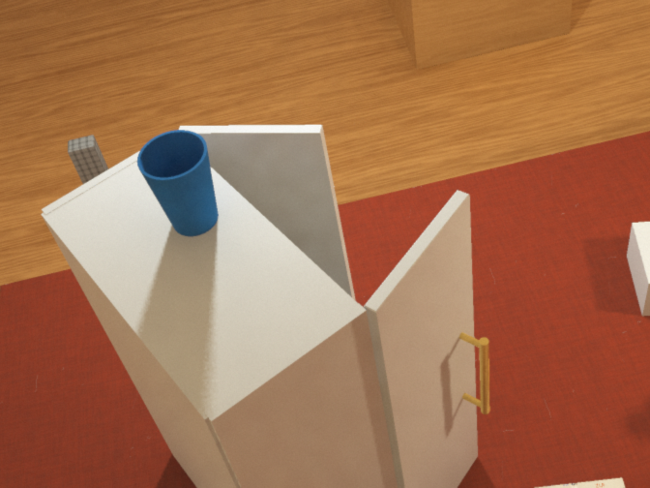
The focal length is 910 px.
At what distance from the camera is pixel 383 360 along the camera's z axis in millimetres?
887

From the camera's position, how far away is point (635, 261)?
4.758 feet

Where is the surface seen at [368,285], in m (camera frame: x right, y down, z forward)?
(0.073, 0.070, 1.546)

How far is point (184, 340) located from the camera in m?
0.84

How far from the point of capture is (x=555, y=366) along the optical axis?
139.2 cm

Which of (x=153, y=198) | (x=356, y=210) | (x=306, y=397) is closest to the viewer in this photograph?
(x=306, y=397)

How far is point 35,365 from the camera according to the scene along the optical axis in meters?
1.53

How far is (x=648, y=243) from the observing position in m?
1.42

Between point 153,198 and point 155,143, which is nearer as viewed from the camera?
point 155,143

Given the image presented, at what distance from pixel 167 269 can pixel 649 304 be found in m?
0.83

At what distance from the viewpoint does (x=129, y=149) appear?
290.0 centimetres

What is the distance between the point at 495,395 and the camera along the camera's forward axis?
1373mm

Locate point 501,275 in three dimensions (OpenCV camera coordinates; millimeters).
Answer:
(294, 52, 1520)

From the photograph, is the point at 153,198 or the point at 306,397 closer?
the point at 306,397

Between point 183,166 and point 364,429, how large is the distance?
1.093 feet

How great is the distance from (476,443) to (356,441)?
1.219ft

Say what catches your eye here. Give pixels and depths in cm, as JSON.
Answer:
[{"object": "cup", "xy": [185, 190], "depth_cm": 86.2}]

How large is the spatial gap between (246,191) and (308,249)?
0.12m
